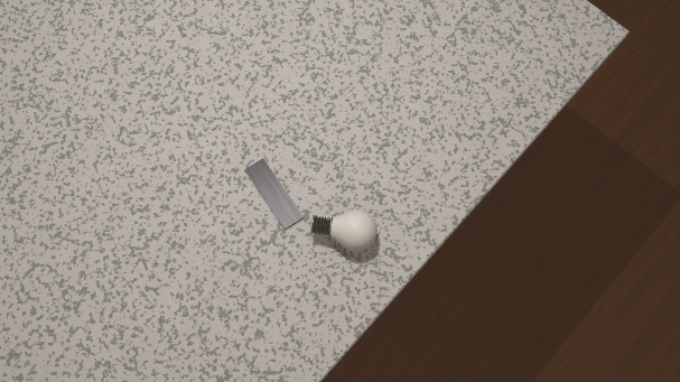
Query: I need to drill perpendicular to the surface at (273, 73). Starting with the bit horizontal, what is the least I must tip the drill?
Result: ~90 degrees
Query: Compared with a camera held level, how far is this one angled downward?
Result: ~71 degrees
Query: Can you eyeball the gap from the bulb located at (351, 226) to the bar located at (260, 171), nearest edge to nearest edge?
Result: ~2.1 cm
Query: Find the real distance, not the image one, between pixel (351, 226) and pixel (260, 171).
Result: ~16.1 cm
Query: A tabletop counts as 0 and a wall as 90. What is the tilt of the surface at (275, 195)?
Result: ~0 degrees
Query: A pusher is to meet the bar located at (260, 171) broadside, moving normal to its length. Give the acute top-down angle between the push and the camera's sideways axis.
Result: ~35 degrees
